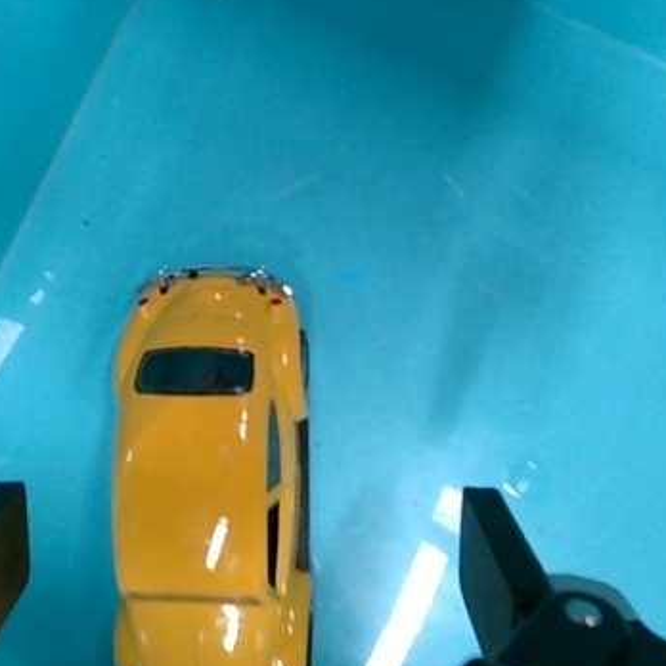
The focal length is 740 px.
With depth held fixed, what translation aligns the gripper with the small yellow car?
Needs 0.8 cm to the left and 0.9 cm down to point at the small yellow car.
